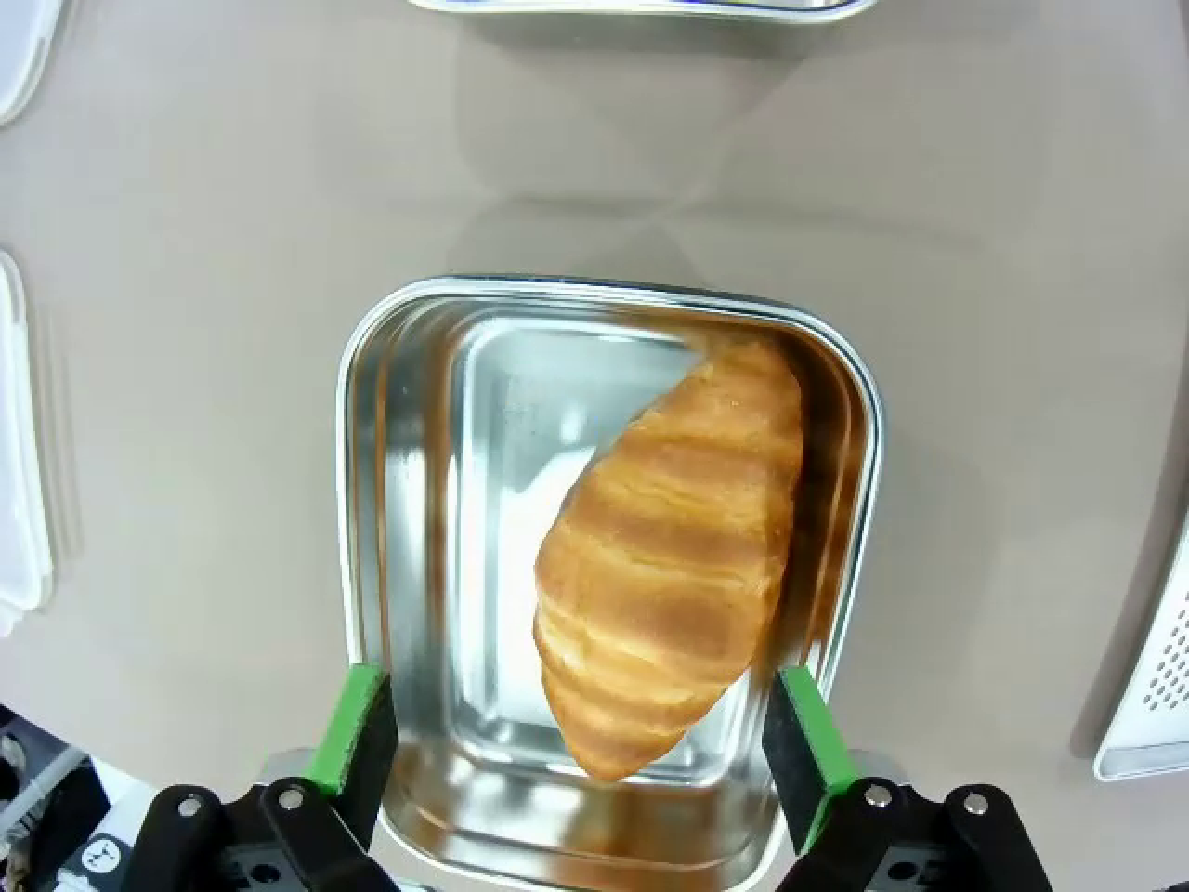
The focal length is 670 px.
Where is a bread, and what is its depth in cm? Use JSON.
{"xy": [662, 556], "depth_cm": 16.5}
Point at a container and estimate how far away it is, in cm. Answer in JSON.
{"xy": [485, 389], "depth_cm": 19.7}
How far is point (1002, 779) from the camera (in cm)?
22.4
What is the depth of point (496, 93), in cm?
17.7
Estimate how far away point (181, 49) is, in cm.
18.2
